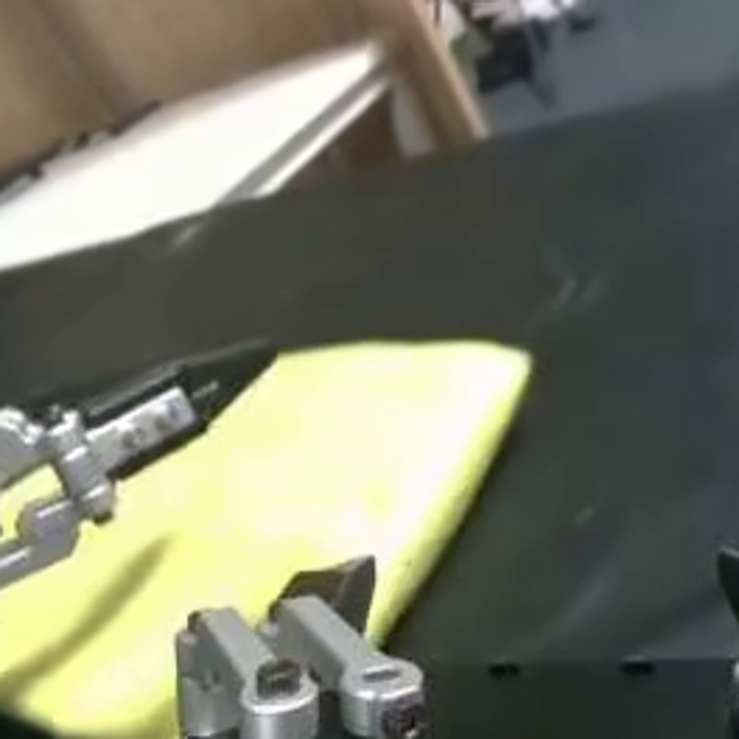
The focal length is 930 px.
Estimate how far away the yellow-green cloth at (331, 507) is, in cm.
34.8
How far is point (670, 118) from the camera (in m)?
0.60
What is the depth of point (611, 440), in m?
0.36
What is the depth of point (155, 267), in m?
0.80
